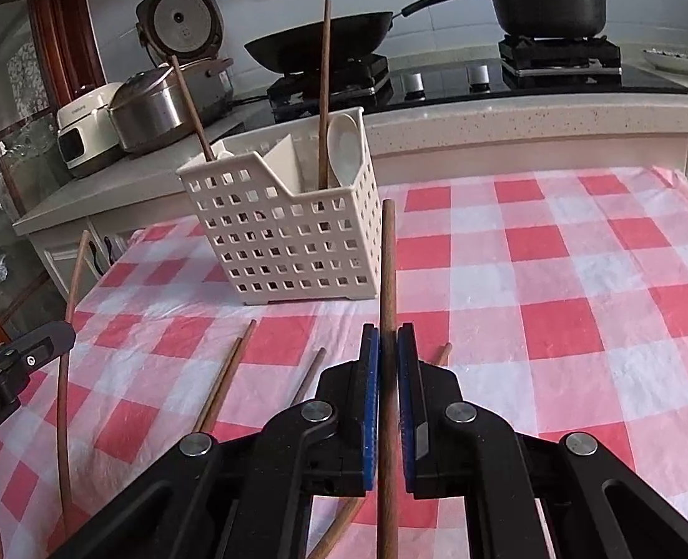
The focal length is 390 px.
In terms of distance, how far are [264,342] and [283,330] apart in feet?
0.06

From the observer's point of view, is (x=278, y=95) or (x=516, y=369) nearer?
(x=516, y=369)

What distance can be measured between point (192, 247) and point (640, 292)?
0.55 m

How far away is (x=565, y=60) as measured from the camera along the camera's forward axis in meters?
0.52

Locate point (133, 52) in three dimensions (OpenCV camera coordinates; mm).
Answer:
(-779, -772, 1046)

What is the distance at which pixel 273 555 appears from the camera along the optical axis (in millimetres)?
44

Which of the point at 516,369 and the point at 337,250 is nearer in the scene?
the point at 516,369

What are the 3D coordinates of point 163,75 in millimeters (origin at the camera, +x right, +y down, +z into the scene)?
(-427, -449, 723)

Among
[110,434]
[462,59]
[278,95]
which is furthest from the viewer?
[462,59]

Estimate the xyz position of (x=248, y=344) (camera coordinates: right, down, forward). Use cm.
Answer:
(-8.5, 5.9, 33.5)

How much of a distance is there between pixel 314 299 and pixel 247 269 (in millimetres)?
69

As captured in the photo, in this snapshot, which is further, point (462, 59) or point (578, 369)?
point (462, 59)

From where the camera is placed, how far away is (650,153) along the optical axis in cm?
38.8

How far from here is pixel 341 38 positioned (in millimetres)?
597

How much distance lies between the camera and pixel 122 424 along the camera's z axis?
0.28 meters

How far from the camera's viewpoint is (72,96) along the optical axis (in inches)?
42.29

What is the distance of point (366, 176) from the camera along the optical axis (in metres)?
0.32

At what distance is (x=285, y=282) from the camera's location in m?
0.35

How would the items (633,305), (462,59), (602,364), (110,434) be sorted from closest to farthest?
(602,364), (633,305), (110,434), (462,59)

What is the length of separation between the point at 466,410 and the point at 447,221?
0.36m

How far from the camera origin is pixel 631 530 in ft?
0.14

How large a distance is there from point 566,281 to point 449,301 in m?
0.10

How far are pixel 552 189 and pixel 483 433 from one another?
43.7 centimetres
